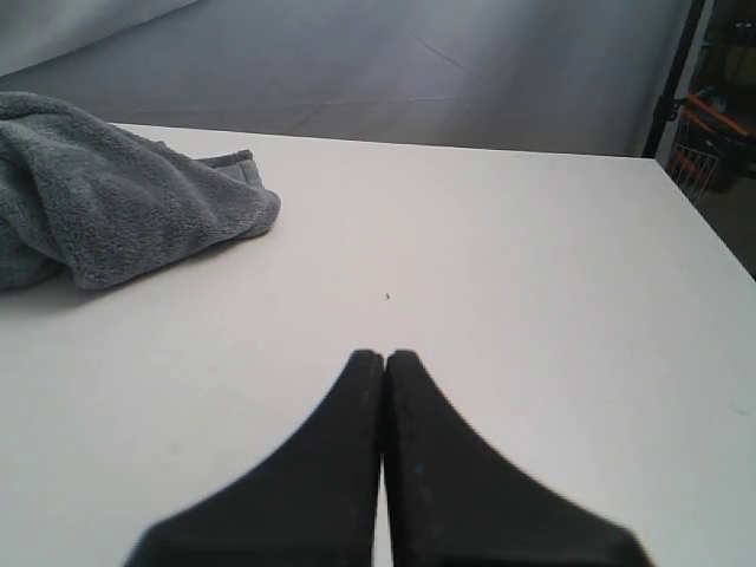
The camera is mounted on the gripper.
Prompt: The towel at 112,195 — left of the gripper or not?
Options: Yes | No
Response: Yes

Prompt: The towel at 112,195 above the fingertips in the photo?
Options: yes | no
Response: yes

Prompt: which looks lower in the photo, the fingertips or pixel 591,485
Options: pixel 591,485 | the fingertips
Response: pixel 591,485

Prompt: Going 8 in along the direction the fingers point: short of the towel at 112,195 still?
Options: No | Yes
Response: Yes

